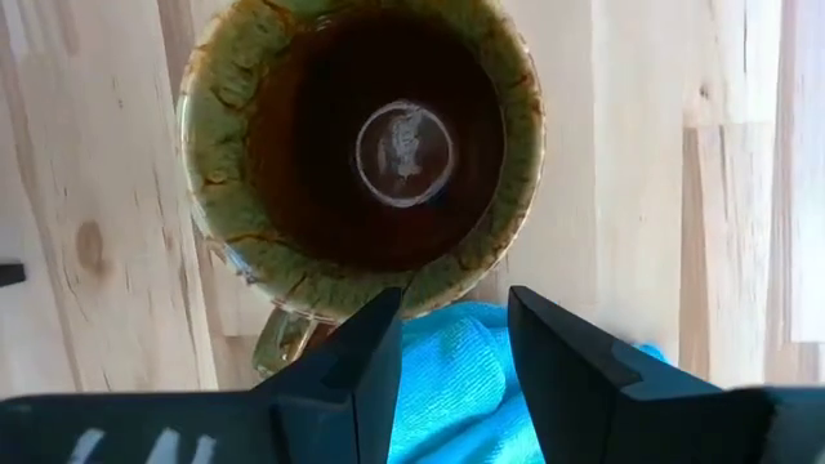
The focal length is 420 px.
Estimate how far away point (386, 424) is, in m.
0.081
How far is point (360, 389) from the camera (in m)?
0.060
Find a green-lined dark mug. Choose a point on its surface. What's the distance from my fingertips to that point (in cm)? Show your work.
Where the fingertips would meet: at (459, 305), depth ~ 10.9 cm
Green-lined dark mug: at (362, 110), depth ~ 20.3 cm
Forward = object depth - fingertip depth = 20.3 - 10.9 = 9.4 cm
Right of the fingertips ~ -3.8 cm
Down from the fingertips ~ -7.8 cm
Total distance = sqrt(forward**2 + right**2 + down**2) = sqrt(9.4**2 + (-3.8)**2 + (-7.8)**2) = 12.8 cm
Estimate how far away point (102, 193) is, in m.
0.239
